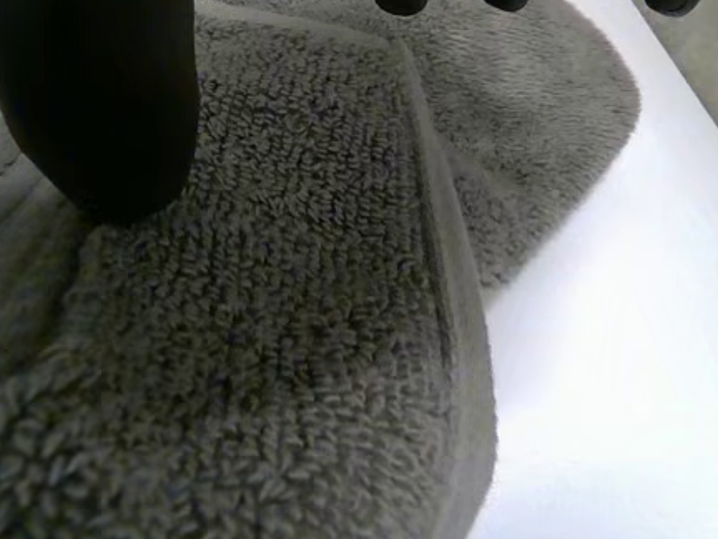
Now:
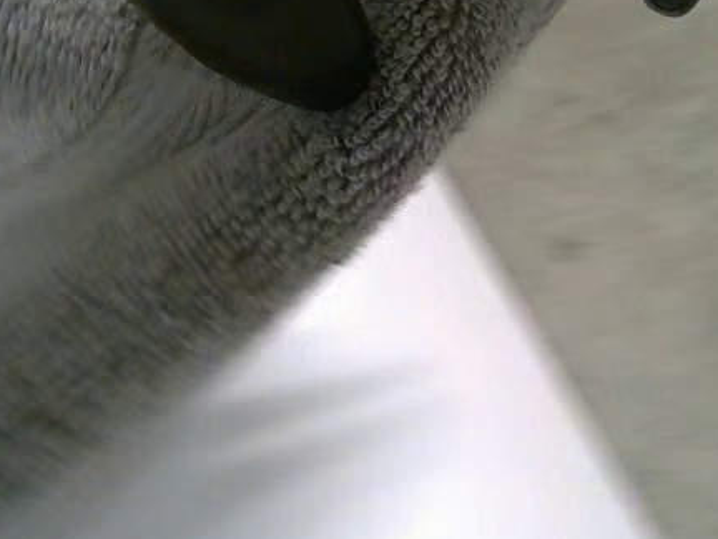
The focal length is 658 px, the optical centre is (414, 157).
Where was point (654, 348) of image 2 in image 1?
out of view
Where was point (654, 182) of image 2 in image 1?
out of view
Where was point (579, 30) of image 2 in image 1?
out of view
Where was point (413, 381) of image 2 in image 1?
[709, 303]
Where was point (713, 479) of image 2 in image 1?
out of view
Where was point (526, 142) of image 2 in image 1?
out of view
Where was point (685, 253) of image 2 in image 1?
out of view
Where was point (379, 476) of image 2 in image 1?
[695, 413]
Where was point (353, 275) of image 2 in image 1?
[629, 170]
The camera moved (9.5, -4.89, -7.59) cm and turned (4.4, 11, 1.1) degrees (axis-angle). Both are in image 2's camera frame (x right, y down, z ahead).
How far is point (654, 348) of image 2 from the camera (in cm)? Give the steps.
Same point in image 1: out of view, so can't triangulate
Estimated depth ~ 54.5 cm
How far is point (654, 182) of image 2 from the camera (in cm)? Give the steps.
Same point in image 1: out of view, so can't triangulate
Estimated depth ~ 56.1 cm
